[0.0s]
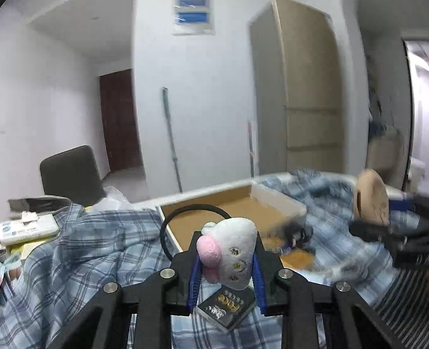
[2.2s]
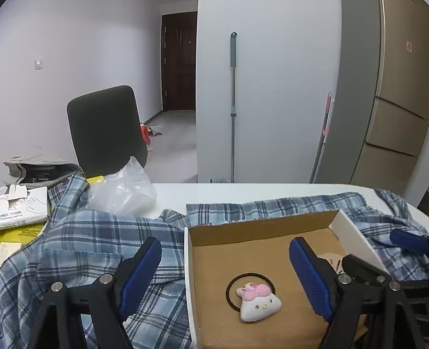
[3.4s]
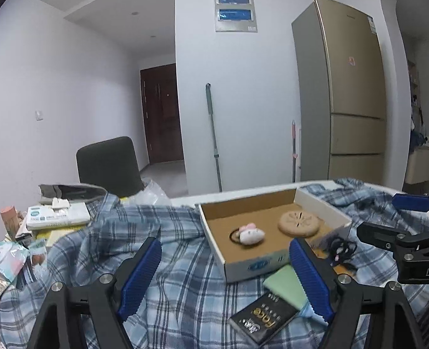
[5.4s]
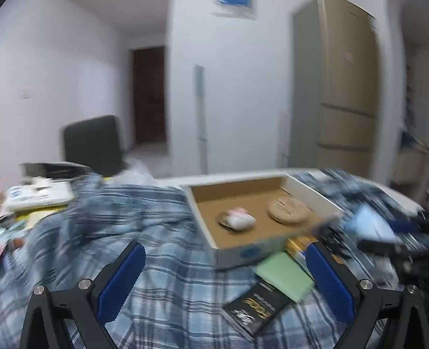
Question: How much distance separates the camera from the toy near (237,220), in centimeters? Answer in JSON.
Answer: {"estimate_cm": 29.6}

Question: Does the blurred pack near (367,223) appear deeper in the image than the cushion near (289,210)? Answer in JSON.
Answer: {"estimate": false}

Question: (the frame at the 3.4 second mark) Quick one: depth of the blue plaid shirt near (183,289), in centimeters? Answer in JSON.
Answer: {"estimate_cm": 21.7}

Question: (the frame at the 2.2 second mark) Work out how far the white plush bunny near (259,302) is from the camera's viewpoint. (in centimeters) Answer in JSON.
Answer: {"estimate_cm": 15.6}

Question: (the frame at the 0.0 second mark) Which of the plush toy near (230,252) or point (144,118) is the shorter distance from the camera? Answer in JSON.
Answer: {"estimate": "plush toy near (230,252)"}

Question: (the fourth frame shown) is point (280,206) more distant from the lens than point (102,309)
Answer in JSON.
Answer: {"estimate": true}

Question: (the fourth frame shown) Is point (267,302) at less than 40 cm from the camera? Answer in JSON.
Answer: {"estimate": true}

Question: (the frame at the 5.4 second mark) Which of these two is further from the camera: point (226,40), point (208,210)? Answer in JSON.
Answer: {"estimate": "point (226,40)"}

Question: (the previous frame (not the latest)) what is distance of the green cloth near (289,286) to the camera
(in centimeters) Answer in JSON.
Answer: {"estimate_cm": 20.1}

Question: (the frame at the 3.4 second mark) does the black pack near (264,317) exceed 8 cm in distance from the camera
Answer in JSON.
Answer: {"estimate": true}

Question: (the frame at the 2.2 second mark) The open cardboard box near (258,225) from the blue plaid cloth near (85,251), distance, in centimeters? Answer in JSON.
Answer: {"estimate_cm": 22.5}

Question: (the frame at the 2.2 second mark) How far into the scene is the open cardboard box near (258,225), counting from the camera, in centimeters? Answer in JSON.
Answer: {"estimate_cm": 24.6}

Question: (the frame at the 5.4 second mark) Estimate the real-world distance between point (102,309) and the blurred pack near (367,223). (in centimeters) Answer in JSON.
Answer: {"estimate_cm": 22.7}

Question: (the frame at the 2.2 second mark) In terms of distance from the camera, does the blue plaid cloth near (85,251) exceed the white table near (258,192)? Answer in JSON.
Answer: {"estimate": false}

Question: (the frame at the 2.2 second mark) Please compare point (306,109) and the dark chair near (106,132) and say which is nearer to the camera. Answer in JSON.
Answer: {"estimate": "dark chair near (106,132)"}

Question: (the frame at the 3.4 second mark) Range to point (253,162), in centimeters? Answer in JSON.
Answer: {"estimate_cm": 151.5}

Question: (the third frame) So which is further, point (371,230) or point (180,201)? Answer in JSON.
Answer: {"estimate": "point (180,201)"}

